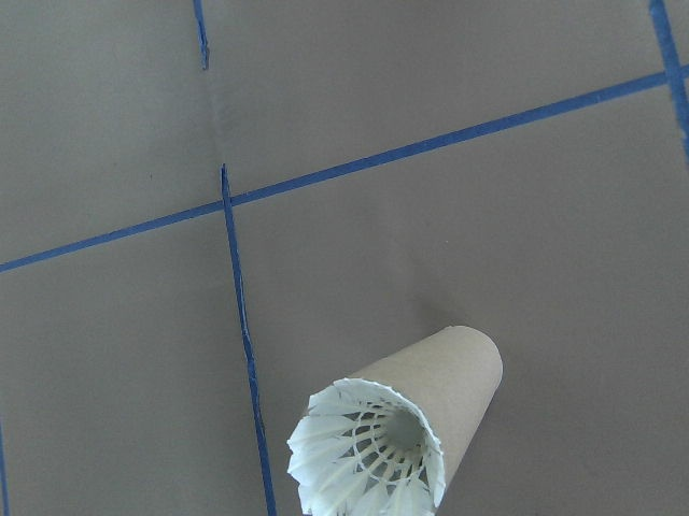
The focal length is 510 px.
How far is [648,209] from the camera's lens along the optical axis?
36.4 centimetres

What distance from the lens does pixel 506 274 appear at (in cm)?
40.3

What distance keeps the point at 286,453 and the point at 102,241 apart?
0.322m

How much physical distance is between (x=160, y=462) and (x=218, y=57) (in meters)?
0.434

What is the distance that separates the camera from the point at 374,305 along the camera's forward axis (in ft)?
1.471

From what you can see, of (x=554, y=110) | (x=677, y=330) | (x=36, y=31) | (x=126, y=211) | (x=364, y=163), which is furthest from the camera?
(x=36, y=31)

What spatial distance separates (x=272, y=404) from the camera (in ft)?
1.607

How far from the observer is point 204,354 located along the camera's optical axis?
524 mm

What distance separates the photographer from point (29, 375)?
63.6 cm

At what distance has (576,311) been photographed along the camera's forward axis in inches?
15.06

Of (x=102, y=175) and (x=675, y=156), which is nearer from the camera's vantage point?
(x=675, y=156)

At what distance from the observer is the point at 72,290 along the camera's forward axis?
60.4cm

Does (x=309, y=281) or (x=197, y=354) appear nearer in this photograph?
(x=309, y=281)

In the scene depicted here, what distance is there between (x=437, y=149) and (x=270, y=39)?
20.6 centimetres

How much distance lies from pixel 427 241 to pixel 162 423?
34.9cm

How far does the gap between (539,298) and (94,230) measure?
1.608ft

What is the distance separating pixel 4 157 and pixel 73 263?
7.52 inches

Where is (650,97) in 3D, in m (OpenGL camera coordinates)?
(0.221, 0.122, -0.363)

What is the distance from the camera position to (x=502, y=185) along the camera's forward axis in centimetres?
40.5

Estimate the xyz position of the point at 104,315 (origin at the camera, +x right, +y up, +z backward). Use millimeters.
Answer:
(-275, -56, -582)

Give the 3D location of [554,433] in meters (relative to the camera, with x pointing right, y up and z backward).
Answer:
(0.162, -0.128, -0.388)

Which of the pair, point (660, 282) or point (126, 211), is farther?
point (126, 211)

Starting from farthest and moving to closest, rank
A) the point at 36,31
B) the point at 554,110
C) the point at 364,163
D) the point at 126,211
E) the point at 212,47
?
the point at 36,31
the point at 126,211
the point at 212,47
the point at 364,163
the point at 554,110
